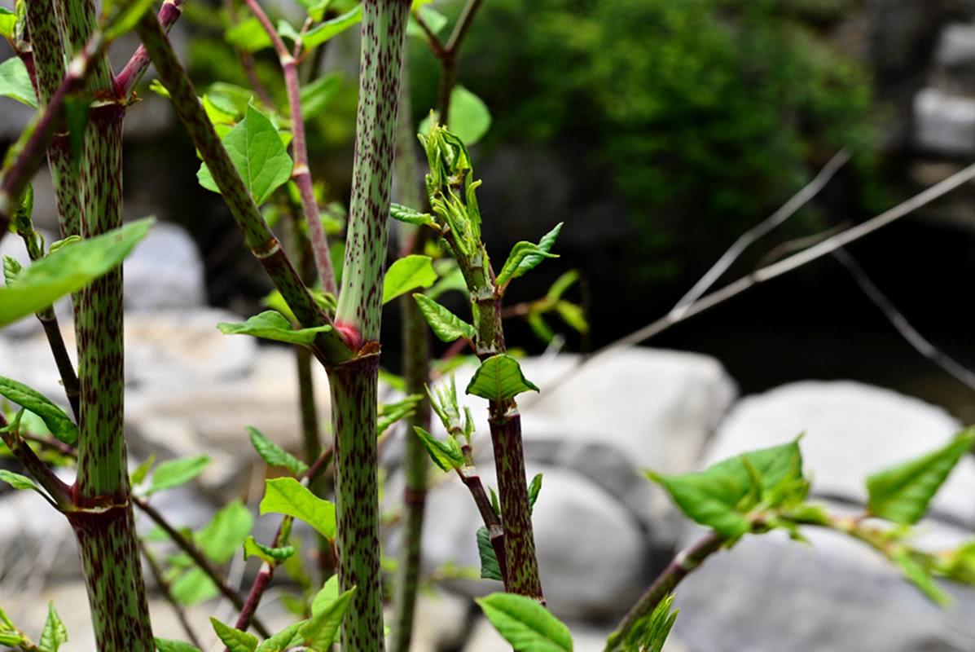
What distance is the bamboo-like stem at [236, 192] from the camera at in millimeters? That's 646 mm.
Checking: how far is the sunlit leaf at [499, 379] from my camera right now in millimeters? Roughly 666 mm from the viewpoint.
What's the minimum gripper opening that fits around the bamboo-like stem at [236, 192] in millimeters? Maybe 11 mm.
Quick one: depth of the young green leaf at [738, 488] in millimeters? I'd say 608 mm.
